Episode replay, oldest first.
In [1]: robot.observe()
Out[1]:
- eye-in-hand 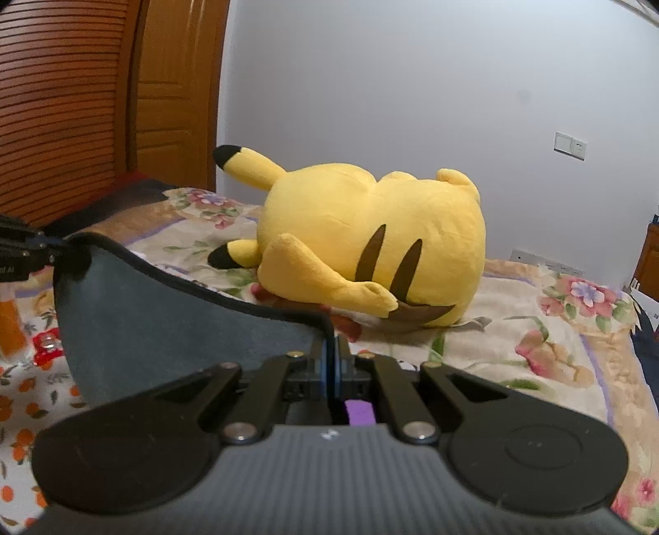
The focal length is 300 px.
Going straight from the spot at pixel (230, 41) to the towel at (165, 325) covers 2.08 metres.
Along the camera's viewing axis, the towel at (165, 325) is 0.17 metres out.
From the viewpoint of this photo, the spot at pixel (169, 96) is 1.32 metres away.
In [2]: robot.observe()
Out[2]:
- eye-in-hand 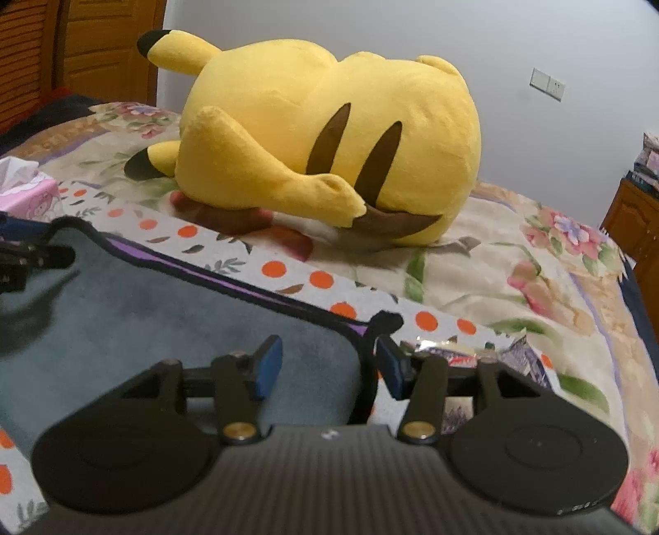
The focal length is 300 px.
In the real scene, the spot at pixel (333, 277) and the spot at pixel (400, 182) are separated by 0.12 metres, point to point.
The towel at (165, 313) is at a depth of 0.19 metres.
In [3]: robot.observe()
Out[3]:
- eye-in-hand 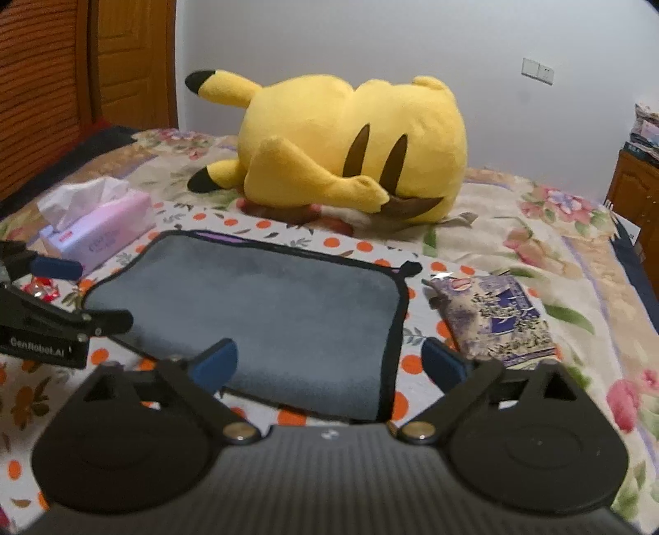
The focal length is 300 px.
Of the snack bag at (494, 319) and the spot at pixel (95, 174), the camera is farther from the spot at pixel (95, 174).
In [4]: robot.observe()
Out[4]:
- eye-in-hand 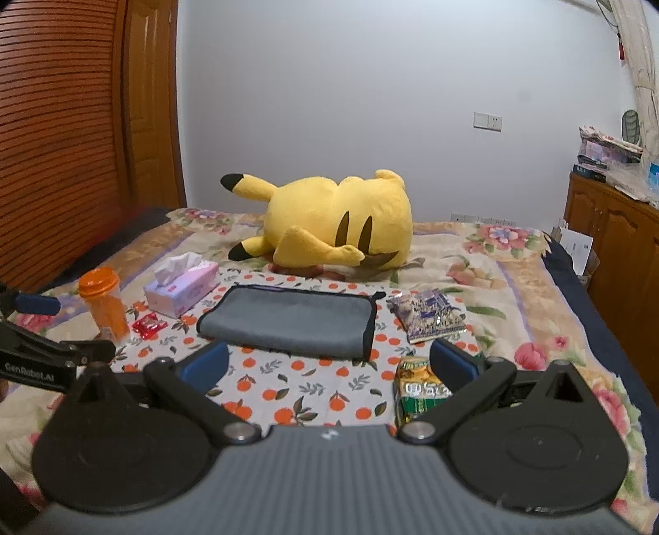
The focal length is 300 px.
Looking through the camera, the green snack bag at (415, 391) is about 0.35 metres away.
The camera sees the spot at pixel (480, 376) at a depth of 0.08 metres.
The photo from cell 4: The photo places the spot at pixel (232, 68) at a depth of 1.59 metres.
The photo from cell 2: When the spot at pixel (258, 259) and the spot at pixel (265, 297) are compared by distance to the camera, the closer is the spot at pixel (265, 297).
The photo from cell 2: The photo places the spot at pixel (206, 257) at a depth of 0.26 metres.
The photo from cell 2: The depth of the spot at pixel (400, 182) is 0.29 metres.
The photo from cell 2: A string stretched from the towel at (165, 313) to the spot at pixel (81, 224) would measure 0.18 metres.
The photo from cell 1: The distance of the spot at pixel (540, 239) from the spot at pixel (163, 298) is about 1.58 metres.
